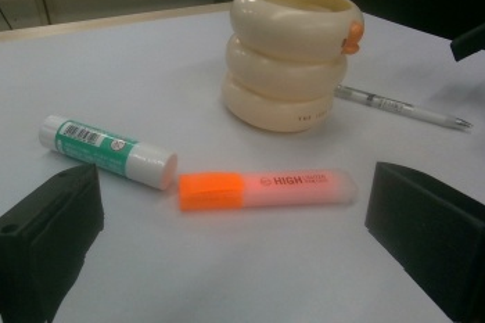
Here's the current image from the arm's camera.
Query: Reading the objects left to right like words in a sentence, does the highlighter seen at (214, 190) come before or after the white pen seen at (348, 93)?
Result: before
Query: If the highlighter seen at (214, 190) drifted to the right in the image and the white pen seen at (348, 93) didn't move, would the two get closer horizontally?
Result: yes
